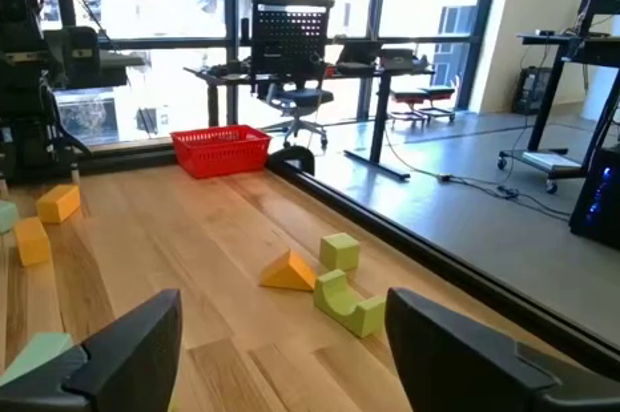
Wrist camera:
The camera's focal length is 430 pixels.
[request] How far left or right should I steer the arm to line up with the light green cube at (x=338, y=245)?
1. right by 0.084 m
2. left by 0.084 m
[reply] 1.
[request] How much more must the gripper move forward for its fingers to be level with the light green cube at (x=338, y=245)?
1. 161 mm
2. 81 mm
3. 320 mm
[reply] 3.
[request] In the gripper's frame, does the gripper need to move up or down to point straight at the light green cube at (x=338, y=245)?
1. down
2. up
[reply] 1.
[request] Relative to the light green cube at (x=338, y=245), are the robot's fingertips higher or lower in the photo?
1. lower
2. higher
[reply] 1.
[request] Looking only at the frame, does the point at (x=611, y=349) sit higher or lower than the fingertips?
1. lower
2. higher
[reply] 1.
